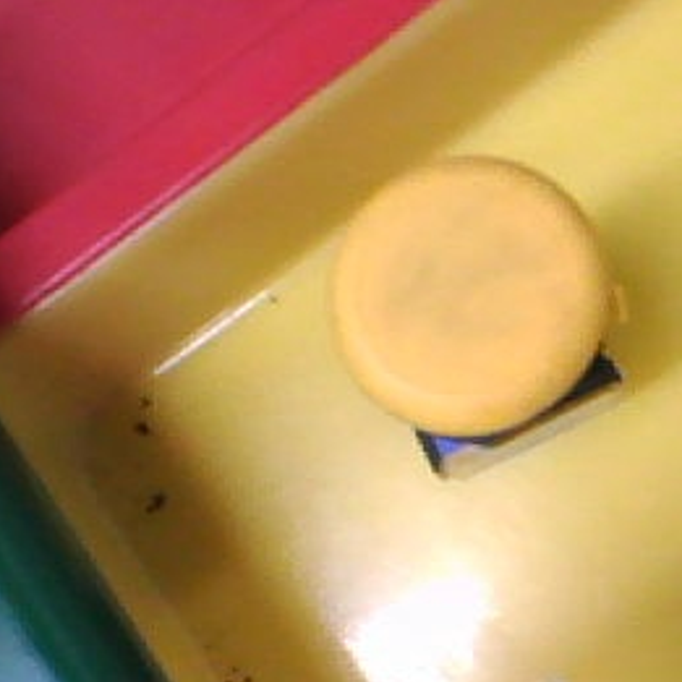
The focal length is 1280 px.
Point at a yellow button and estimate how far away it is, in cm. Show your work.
Location: (469, 273)
Edges: (346, 357), (592, 234)
Apparent span = √((592 - 346)² + (357 - 234)²) = 275 px
Real span ≈ 3.6 cm
Depth = focal length · real span / apparent span = 1280 · 3.6 / 275 = 16.8 cm
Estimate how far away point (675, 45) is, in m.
0.237
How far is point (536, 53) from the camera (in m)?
0.237
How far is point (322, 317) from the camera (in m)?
0.242
